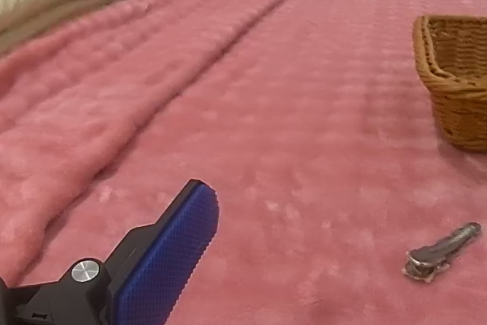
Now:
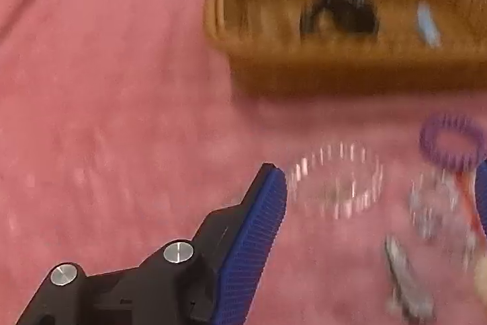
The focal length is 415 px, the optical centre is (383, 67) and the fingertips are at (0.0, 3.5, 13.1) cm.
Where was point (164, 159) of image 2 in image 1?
[370, 199]
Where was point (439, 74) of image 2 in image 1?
out of view
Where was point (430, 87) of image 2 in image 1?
out of view
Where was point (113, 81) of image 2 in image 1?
[312, 129]
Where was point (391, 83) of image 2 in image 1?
out of view
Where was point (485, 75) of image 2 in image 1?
out of view
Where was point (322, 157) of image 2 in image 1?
out of view
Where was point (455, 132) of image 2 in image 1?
out of view
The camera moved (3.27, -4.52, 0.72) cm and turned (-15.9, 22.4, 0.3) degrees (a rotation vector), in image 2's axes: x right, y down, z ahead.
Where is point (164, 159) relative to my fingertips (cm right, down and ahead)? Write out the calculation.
Same point in image 1: (370, 199)
Lens distortion: too large to triangulate
Depth by eye ≈ 22.8 cm
Right of the camera ≈ -13.6 cm
Down from the camera ≈ 5.7 cm
From the fingertips = (right, down, depth) - fingertips = (-13.6, 5.7, 22.8) - (0.0, 3.5, 13.1) = (-13.6, 2.2, 9.7) cm
Would closing now pinch that exact spot? no
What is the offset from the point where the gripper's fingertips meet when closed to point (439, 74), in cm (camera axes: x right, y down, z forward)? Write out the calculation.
Same point in image 1: out of view, so can't triangulate
Depth by eye ≈ 31.5 cm
Right of the camera = (x - centre x) × depth / focal length = (439 - 383) × 31.5 / 415 = 4.3 cm
Down from the camera = (y - centre y) × depth / focal length = (74 - 67) × 31.5 / 415 = 0.5 cm
From the fingertips = (right, down, depth) - fingertips = (4.3, 0.5, 31.5) - (0.0, 3.5, 13.1) = (4.3, -3.0, 18.4) cm
Would closing now pinch that exact spot? no
